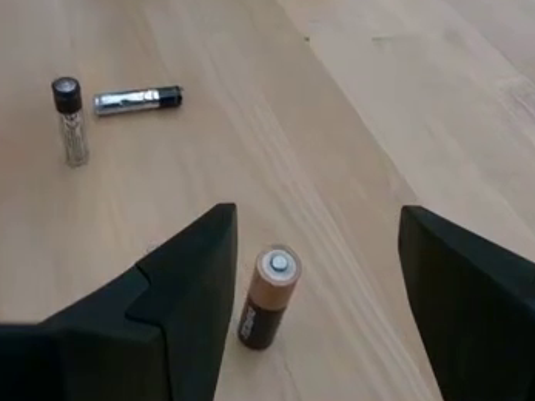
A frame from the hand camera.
Along the approach direction, how far is the copper-and-black battery seen at (x=276, y=275) past the fingertips in millimetres?
=> 27 millimeters.
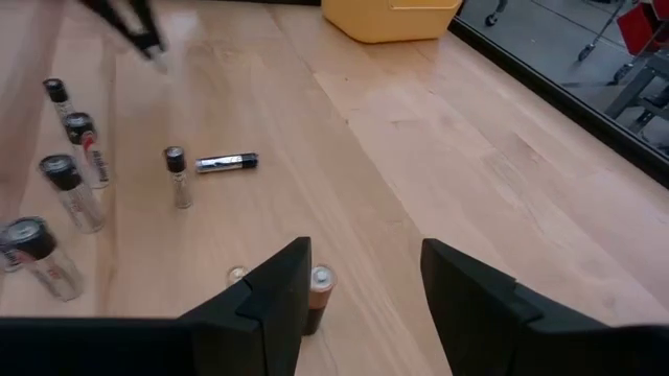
Along the approach direction, how far is the copper-brown battery seen at (x=324, y=277) past the fingertips?
Options: 125 millimeters | 59 millimeters | 28 millimeters
=> 28 millimeters
